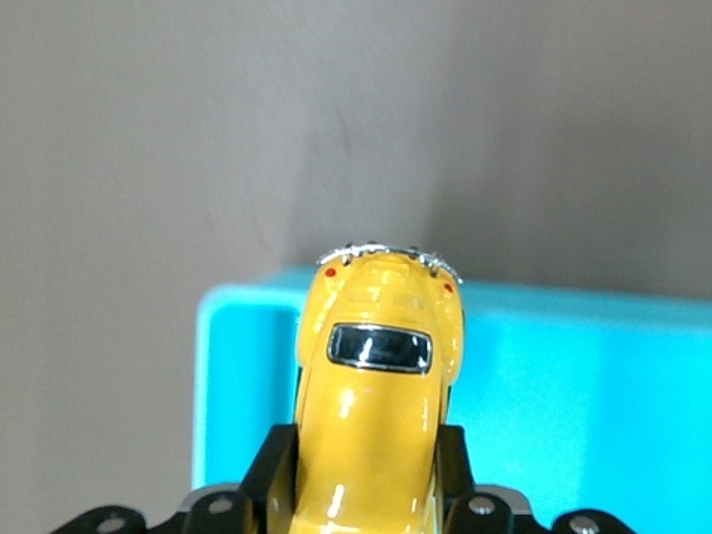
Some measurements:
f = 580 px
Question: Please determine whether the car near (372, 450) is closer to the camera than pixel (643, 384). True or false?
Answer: True

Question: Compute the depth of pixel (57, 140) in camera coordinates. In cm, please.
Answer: 33.4

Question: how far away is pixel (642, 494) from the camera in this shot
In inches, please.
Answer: 13.6

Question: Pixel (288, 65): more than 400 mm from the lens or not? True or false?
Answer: False

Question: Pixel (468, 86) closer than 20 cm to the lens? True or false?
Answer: False

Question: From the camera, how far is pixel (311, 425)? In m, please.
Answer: 0.159

